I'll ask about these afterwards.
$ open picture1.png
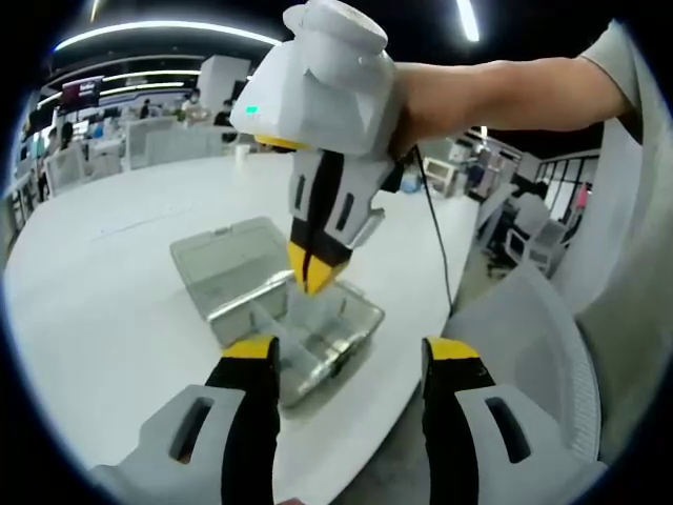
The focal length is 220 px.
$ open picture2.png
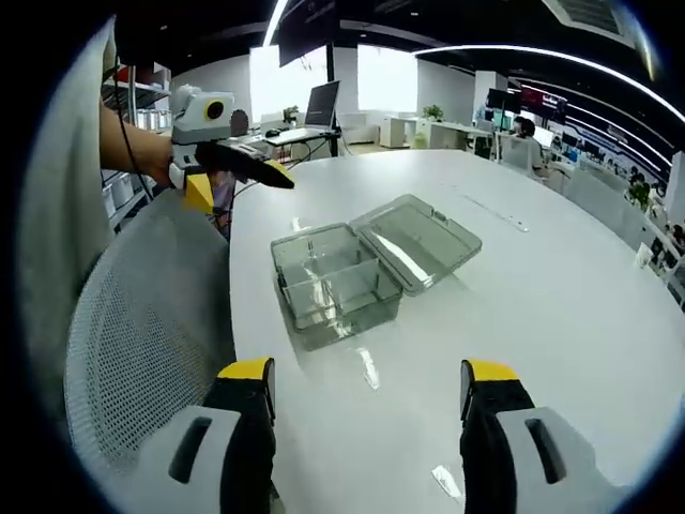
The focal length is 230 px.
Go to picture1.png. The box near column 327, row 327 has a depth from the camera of 24.6 cm.
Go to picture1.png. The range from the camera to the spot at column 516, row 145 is 372.1 cm.
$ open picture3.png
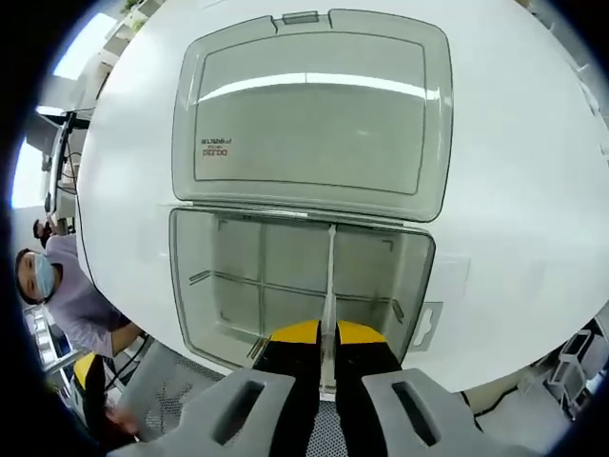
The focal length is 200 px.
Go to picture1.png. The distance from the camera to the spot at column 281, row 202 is 59.6 cm.
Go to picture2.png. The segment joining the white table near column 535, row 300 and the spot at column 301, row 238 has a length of 36.8 cm.
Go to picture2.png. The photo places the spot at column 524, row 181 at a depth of 76.2 cm.
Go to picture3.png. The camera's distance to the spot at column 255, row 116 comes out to 9.6 cm.
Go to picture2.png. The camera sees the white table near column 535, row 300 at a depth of 26.4 cm.
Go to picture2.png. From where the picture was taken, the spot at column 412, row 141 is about 384.1 cm away.
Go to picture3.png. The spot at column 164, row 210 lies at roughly 16.1 cm from the camera.
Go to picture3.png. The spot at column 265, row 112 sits 9.5 cm from the camera.
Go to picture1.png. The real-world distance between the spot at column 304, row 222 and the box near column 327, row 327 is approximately 13.8 cm.
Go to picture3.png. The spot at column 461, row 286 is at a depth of 13.5 cm.
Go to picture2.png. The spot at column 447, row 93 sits 397.0 cm from the camera.
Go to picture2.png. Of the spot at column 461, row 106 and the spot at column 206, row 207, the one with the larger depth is the spot at column 461, row 106.
